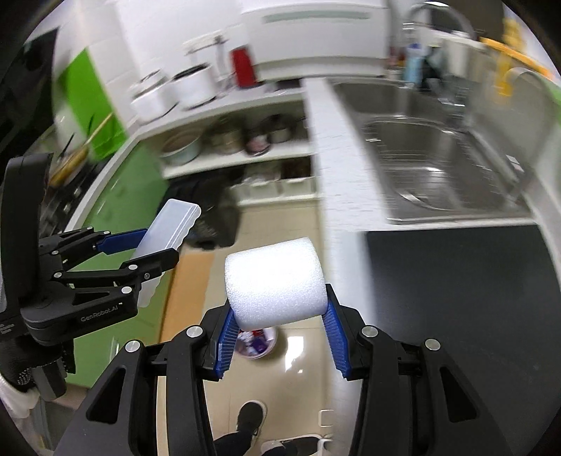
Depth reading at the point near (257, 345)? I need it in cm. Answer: 89.1 cm from the camera.
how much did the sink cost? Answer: can't tell from a photo
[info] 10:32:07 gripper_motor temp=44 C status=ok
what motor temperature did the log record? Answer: the log recorded a gripper motor temperature of 44 C.
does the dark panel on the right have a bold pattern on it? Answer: no, it looks mostly plain and dark, without any bold pattern.
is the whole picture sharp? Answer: no, parts of it are blurry or smeared, especially around the right side and the counter edge.
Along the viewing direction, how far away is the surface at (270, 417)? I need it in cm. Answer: 73.8 cm or so.
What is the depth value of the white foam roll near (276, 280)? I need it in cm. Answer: Depth: 9.6 cm.
